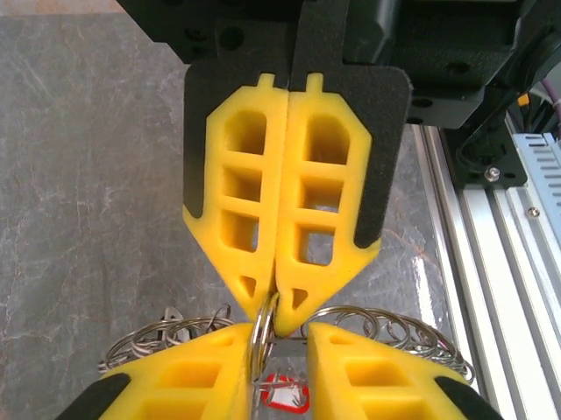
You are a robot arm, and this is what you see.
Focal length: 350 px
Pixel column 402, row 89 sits 73 mm from the camera.
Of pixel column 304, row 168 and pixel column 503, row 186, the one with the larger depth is pixel column 503, row 186.
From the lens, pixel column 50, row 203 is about 368 mm away.
